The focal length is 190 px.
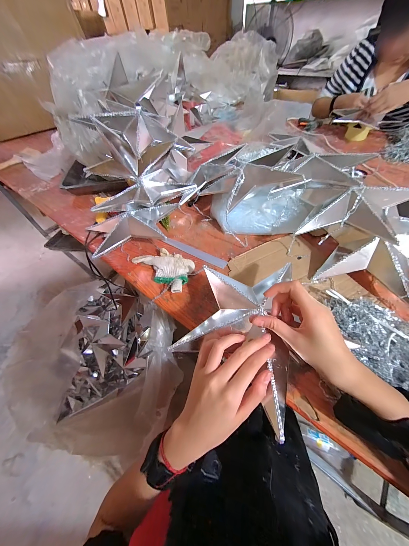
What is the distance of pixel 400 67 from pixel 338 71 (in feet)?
0.91

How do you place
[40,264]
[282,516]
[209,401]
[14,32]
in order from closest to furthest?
[209,401] < [282,516] < [14,32] < [40,264]

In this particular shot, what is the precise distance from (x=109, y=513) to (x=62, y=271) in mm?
1474

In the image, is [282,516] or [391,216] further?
[391,216]

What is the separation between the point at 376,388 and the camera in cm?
20.2

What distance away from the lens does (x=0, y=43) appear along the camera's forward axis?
0.96 m

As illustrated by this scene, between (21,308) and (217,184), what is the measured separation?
1423mm

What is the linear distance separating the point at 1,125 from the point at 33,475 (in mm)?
1665

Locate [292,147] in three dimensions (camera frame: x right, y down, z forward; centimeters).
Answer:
(21.5, -30.9, 47.5)

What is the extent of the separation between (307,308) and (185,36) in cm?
109.4

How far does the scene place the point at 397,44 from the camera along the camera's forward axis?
841mm

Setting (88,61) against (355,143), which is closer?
(88,61)

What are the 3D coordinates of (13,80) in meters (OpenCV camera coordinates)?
(-0.946, -0.953, 0.954)

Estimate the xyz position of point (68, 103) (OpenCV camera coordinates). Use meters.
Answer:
(-0.393, -0.489, 0.556)

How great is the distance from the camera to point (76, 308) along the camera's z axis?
0.73 metres

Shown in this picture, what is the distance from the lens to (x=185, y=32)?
2.419 feet

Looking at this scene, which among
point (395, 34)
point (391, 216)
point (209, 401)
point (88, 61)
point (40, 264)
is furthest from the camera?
point (40, 264)

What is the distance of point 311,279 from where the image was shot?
41.3 cm

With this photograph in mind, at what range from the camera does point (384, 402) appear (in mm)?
194

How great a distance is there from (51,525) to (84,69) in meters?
1.57

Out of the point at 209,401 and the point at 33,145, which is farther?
the point at 33,145

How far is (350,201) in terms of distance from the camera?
38.0cm

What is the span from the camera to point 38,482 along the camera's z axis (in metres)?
0.78
